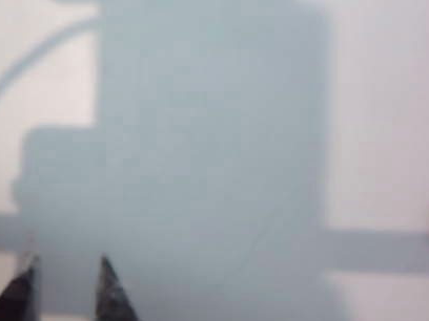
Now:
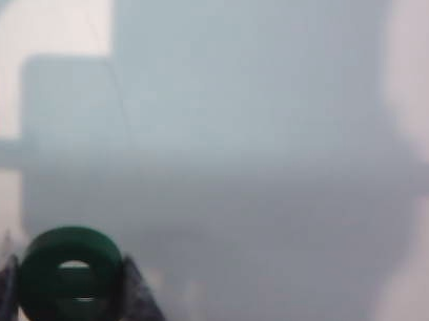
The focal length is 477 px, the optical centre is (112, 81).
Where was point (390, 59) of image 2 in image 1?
out of view
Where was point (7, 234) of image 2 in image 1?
out of view
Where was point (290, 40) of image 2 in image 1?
out of view
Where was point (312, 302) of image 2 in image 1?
out of view
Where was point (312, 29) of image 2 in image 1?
out of view
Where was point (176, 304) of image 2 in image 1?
out of view
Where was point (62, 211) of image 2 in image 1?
out of view
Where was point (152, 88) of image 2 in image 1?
out of view
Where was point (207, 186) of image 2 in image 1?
out of view
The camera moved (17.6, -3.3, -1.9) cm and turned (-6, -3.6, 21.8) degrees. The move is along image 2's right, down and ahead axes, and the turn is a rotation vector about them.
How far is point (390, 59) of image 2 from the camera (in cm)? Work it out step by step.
Same point in image 1: out of view, so can't triangulate
Depth by eye ≈ 13.6 cm
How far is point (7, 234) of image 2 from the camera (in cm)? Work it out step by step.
Same point in image 1: out of view, so can't triangulate
Depth by eye ≈ 16.3 cm
